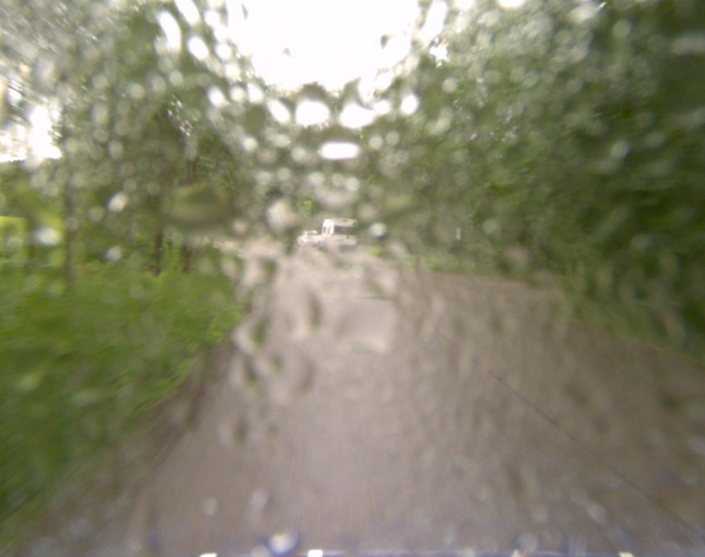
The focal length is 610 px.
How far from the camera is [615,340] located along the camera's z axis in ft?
31.0

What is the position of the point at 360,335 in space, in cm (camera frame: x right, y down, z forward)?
(10, 95, 1034)

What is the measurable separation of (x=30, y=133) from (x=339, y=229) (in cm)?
3684

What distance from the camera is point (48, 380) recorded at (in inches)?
234

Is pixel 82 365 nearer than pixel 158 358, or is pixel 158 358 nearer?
pixel 82 365

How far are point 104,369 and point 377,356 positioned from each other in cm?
362

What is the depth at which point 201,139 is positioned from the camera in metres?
11.4

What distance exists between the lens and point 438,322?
11654 mm

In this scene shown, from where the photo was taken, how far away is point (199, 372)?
8.87 metres

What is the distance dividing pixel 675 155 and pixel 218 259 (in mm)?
16331

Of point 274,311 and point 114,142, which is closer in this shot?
point 274,311

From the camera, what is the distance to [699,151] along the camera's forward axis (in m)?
7.23

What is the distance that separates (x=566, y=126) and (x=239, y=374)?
7052mm

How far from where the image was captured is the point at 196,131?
1164 cm

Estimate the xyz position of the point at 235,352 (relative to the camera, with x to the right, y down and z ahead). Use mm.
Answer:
(-1964, 1195, 9928)

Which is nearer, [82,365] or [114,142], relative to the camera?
[82,365]

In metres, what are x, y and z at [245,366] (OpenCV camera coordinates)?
(-1.50, 1.20, 8.38)

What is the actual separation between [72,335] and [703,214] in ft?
23.4

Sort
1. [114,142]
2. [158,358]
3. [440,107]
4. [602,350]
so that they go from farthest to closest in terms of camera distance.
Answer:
[440,107] > [114,142] > [602,350] > [158,358]

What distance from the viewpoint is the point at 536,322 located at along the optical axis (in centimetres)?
1160

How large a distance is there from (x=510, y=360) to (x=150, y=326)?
542 cm

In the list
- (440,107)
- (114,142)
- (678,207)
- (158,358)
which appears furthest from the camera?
(440,107)

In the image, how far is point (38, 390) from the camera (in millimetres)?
5535
